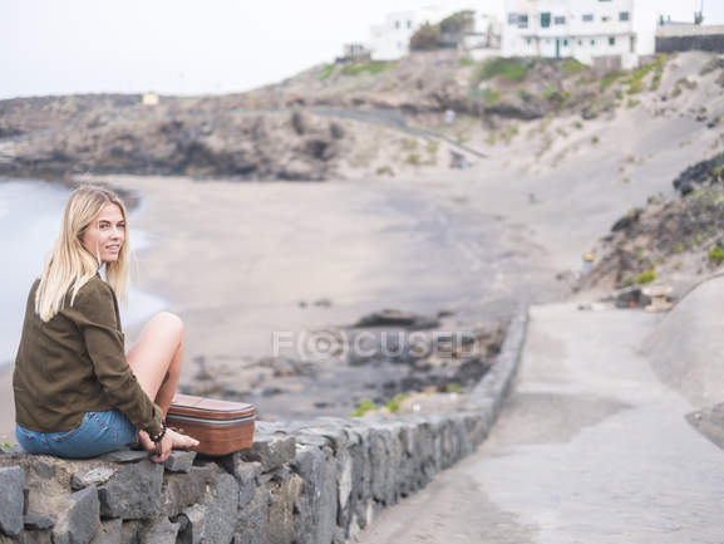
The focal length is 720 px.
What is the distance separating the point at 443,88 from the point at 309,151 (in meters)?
15.2

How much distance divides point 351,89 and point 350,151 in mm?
14695

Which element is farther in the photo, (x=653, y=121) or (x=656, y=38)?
(x=653, y=121)

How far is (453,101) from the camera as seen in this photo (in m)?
65.2

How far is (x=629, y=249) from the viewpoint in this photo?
24122 millimetres

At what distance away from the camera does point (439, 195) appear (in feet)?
152

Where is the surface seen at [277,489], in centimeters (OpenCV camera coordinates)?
(-48, 123, 411)

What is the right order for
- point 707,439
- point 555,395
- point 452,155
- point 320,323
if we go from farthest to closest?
point 452,155 > point 320,323 > point 555,395 > point 707,439

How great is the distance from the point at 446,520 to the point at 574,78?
164 ft

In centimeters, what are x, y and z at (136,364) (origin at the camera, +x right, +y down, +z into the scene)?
(-98, 40, 317)

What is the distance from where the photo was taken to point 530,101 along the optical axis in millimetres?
59764

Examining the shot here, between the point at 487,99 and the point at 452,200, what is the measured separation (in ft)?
72.4

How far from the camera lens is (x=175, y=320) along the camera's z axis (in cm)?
329

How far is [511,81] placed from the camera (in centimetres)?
6518

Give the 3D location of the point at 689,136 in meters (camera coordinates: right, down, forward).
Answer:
(9.69, -4.01, 21.25)

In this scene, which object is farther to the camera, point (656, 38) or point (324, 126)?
point (324, 126)

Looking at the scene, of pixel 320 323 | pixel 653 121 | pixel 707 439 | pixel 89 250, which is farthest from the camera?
pixel 653 121

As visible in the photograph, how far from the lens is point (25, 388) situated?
2.89 m

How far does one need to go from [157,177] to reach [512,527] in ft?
137

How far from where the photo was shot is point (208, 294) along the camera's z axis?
25.5 meters

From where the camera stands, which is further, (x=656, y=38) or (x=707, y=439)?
(x=656, y=38)

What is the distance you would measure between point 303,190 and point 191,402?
1870 inches

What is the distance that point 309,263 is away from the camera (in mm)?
31255
